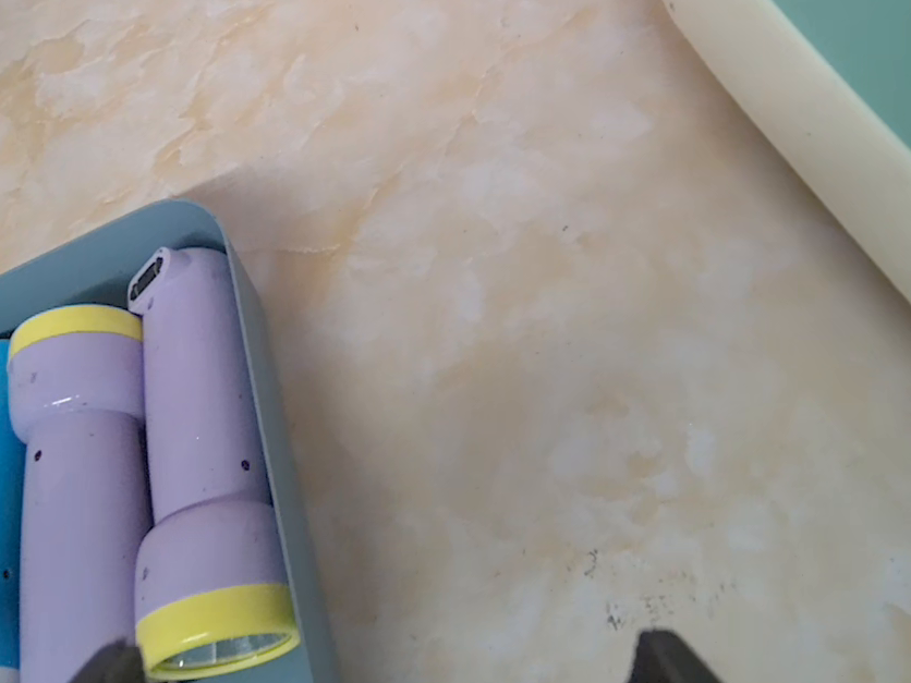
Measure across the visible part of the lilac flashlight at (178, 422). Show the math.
Actual span ≈ 12.2 cm
Opposite edges: (148, 261), (225, 672)
Span in the image = √((225 - 148)² + (672 - 261)²) = 418 px
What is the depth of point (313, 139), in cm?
30.5
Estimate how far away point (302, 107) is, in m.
0.314
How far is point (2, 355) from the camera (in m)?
0.259
